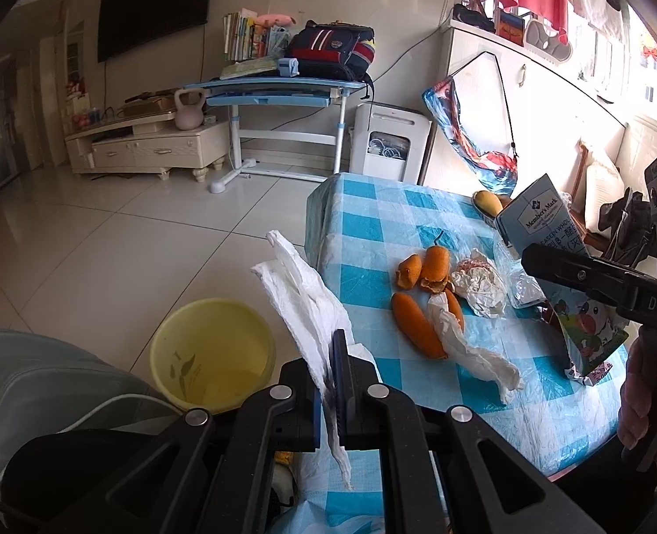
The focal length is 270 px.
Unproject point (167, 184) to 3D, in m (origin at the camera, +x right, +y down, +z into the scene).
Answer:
(-0.945, -0.491, 1.348)

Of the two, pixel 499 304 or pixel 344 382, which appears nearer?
pixel 344 382

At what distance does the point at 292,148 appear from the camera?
5.045 feet

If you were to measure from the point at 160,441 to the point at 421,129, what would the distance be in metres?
1.34

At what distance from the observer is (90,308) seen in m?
0.66

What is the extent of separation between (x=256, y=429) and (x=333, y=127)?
154.6 centimetres

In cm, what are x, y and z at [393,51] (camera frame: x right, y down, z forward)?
(34.6, -111.4, 104.8)

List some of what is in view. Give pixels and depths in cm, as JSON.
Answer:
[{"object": "yellow bin", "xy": [213, 354], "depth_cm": 53.9}, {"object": "white paper towel", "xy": [306, 310], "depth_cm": 10.4}]

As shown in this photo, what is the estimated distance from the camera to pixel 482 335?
244mm

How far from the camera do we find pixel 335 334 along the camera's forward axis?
4.35 inches

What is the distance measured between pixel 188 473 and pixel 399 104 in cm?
156.8

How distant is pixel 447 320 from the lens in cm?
21.3

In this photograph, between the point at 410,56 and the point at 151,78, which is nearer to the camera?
the point at 410,56

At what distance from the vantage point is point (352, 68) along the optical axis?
0.85 metres

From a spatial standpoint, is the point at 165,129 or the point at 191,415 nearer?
the point at 191,415

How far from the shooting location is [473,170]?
1.11 meters

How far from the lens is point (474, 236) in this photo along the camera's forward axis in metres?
0.39

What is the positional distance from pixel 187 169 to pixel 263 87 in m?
0.85
